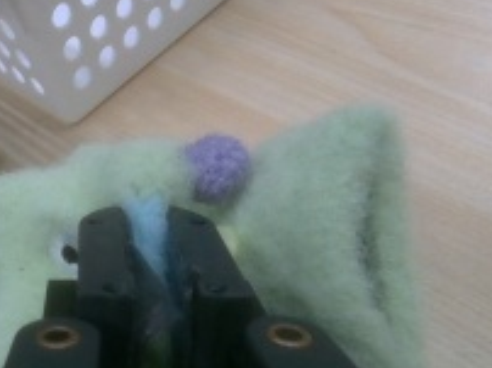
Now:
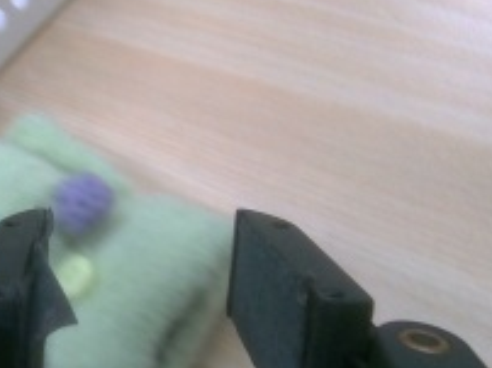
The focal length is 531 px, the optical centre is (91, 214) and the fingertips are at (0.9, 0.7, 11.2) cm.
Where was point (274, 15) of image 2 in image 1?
[399, 97]
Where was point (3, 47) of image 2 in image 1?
[106, 85]
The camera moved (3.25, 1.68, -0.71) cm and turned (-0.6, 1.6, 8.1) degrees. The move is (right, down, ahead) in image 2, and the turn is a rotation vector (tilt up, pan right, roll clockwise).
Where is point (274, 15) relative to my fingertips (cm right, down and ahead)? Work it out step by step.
Same point in image 1: (399, 97)
Lens distortion: small
With the camera's turn undone = (399, 97) rotated by (0.6, -1.6, -8.1) degrees = (361, 52)
Parallax in x = 361 - 274 = 87 px
Pixels from centre = 361 - 91 = 270 px
Depth = (focal length · move right - pixels from centre · move ahead) / parallax = (531 · 3.25 - 270 · (-0.71)) / 87 = (1725.75 - (-191.7)) / 87 = 1917.45 / 87 = 22.0 cm
Right of the camera = (x - centre x) · depth / focal length = (274 - 91) · 22.0 / 531 = 7.6 cm
Down from the camera = (y - centre y) · depth / focal length = (15 - 214) · 22.0 / 531 = -8.2 cm
From the fingertips = (right, down, depth) - fingertips = (7.6, -8.2, 22.0) - (0.9, 0.7, 11.2) = (6.7, -8.9, 10.8) cm
Between the fingers? no
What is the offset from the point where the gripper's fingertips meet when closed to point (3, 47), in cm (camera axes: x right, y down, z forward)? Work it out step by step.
Same point in image 1: (106, 85)
Lens distortion: small
With the camera's turn undone = (106, 85) rotated by (0.6, -1.6, -8.1) degrees = (72, 79)
Parallax in x = 72 - 3 = 69 px
Pixels from centre = 72 - 91 = -19 px
Depth = (focal length · move right - pixels from centre · move ahead) / parallax = (531 · 3.25 - (-19) · (-0.71)) / 69 = (1725.75 - 13.49) / 69 = 1712.26 / 69 = 24.8 cm
Right of the camera = (x - centre x) · depth / focal length = (3 - 91) · 24.8 / 531 = -4.1 cm
Down from the camera = (y - centre y) · depth / focal length = (47 - 214) · 24.8 / 531 = -7.8 cm
From the fingertips = (right, down, depth) - fingertips = (-4.1, -7.8, 24.8) - (0.9, 0.7, 11.2) = (-5.0, -8.5, 13.6) cm
Between the fingers? no
